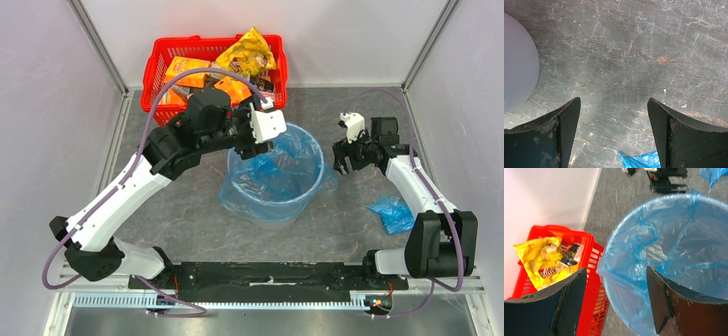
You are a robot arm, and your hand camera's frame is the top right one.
Q: The trash bin at pixel 518,63: left or right of the hand?
[A] left
[B] right
A: A
Q: Would the trash bin at pixel 518,63 remain out ahead of the end effector after it moves 10 cm forward?
[A] No
[B] Yes
A: A
